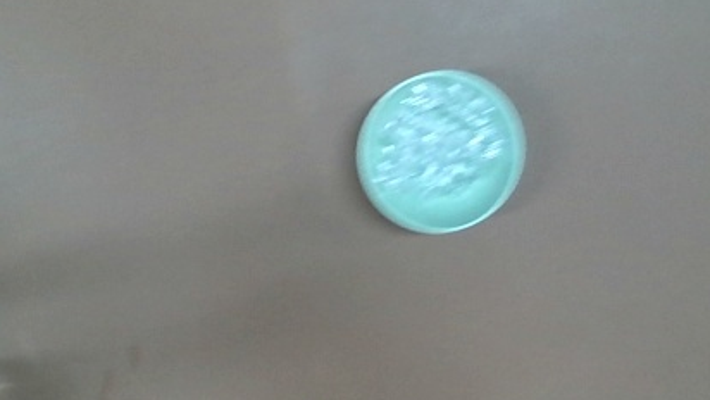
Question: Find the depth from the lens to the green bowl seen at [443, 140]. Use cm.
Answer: About 58.3 cm from the camera.

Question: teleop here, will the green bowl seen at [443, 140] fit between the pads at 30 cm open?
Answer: Yep.

